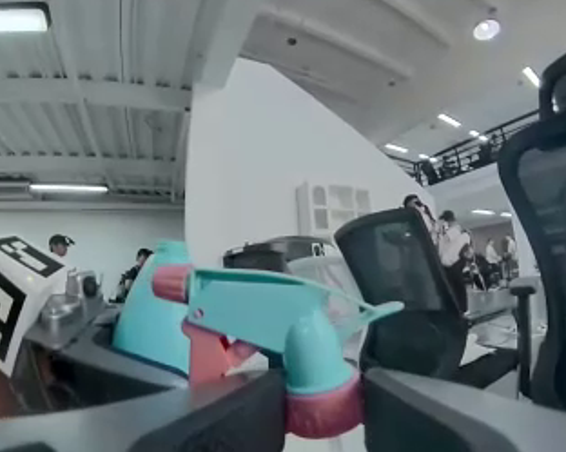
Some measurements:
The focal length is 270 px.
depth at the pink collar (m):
0.09
